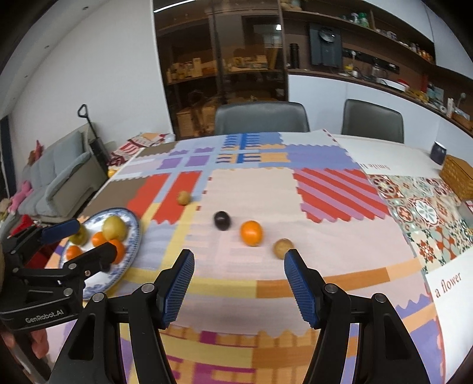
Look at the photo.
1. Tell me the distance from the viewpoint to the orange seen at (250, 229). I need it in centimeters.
Its depth is about 25 centimetres.
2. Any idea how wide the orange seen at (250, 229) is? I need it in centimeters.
My estimate is 3 centimetres.
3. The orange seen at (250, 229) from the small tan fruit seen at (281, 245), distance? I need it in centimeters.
Close to 5 centimetres.
